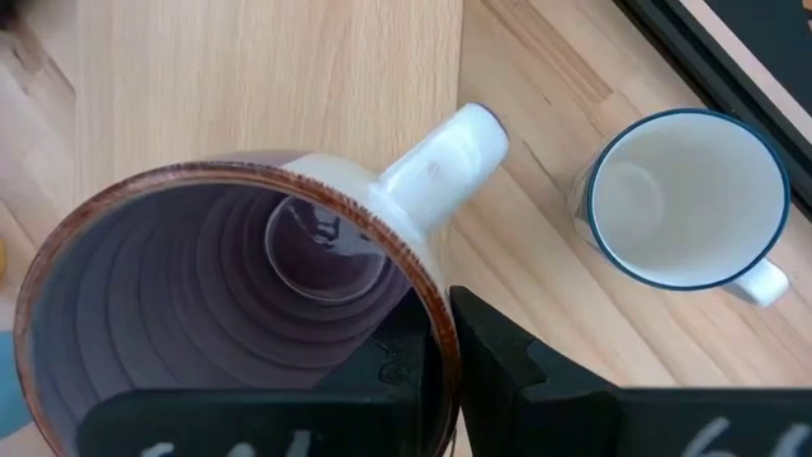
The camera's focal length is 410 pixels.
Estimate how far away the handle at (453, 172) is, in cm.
11.5
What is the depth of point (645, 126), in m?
0.202
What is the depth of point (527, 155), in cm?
31.1
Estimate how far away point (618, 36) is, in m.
0.295
